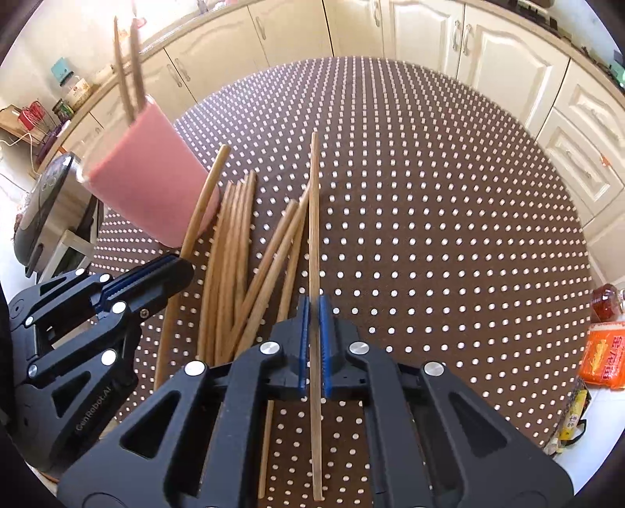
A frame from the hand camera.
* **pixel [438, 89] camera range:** 0.238 meters
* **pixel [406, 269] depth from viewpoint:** 0.167 meters
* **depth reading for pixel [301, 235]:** 0.184 meters
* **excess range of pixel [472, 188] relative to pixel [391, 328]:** 0.026 meters
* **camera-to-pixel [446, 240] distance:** 0.169 meters
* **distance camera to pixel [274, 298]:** 0.171 meters
